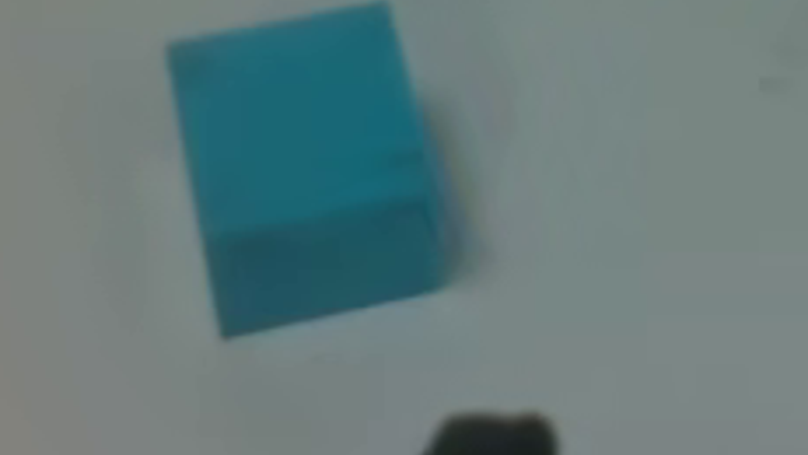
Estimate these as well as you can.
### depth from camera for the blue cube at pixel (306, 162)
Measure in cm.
36.0 cm from the camera.

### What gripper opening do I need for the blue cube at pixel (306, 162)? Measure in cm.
4.1 cm or so.

